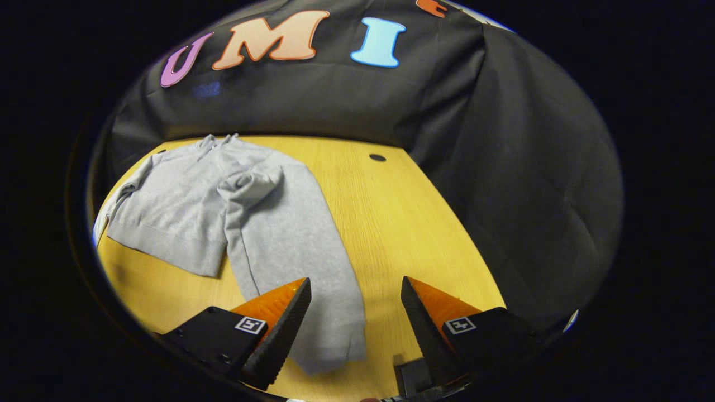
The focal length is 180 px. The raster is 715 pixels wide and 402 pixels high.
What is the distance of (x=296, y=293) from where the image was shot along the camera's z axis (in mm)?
109

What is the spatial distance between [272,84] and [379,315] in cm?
72.5

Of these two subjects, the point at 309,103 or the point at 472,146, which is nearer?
the point at 309,103

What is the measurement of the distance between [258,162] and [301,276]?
0.995 feet

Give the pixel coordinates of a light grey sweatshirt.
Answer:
(184,206)

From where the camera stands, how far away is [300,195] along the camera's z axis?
317mm

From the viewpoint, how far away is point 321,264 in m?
0.22

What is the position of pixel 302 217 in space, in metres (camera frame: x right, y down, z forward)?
(-0.091, 0.022, 0.280)

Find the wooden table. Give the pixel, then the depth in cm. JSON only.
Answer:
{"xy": [402, 234], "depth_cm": 29.7}

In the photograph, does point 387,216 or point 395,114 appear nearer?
point 387,216

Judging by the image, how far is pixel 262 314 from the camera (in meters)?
0.07

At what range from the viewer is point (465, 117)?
1.855 feet

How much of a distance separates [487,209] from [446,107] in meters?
0.47

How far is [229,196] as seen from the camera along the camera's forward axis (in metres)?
0.23

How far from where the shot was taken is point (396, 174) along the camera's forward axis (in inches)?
18.93

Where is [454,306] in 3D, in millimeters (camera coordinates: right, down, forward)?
(60, 72, 83)

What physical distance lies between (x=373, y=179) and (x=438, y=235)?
21.5cm

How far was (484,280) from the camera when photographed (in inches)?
9.21

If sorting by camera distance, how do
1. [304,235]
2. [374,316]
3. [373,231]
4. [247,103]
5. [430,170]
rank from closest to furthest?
[374,316] → [304,235] → [373,231] → [247,103] → [430,170]
